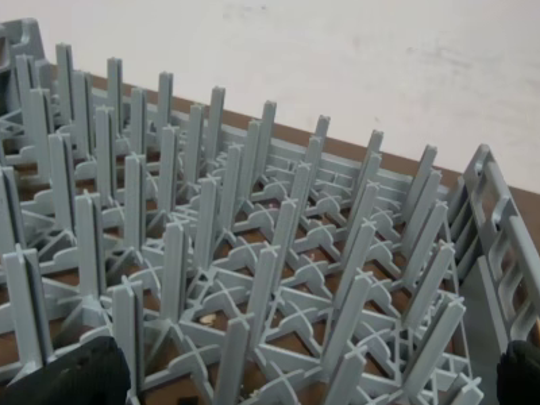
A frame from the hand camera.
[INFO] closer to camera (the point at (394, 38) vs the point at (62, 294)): the point at (62, 294)
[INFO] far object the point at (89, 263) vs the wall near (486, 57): the wall near (486, 57)
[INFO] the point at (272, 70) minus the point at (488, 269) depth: 27.2 centimetres
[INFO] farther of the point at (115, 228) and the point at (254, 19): the point at (254, 19)
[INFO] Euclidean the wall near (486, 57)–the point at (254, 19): 29.3 centimetres
